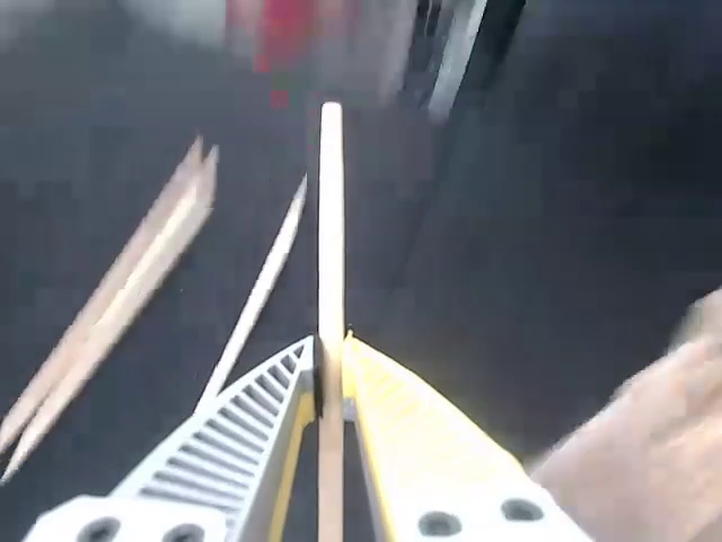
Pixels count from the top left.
What distance is the surface at column 52, row 366 from the camera at? No need to be exact. Reply in plain English.
The image puts the surface at column 52, row 366 at a depth of 32 centimeters.
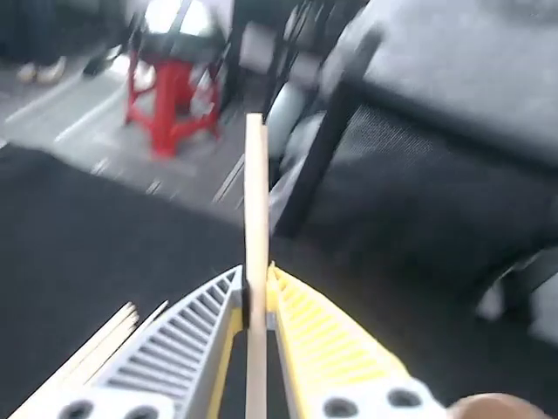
What distance is the red stool at column 170, row 83 from the camera at? No need to be exact. Reply in plain English.
The image puts the red stool at column 170, row 83 at a depth of 141 centimeters.
